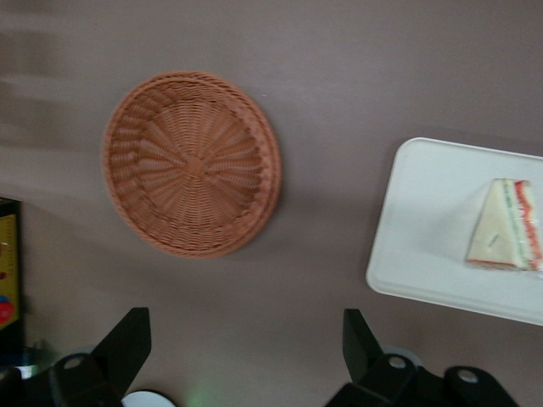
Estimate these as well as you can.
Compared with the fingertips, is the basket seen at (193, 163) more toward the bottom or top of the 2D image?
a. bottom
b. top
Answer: b.
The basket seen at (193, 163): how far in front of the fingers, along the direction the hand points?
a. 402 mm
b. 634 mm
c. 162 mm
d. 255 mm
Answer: a.
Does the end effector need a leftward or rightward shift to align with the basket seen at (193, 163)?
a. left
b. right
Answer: a.
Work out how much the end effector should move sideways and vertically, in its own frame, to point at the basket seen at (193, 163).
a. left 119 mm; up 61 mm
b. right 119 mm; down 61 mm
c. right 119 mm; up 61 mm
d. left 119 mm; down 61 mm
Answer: a.
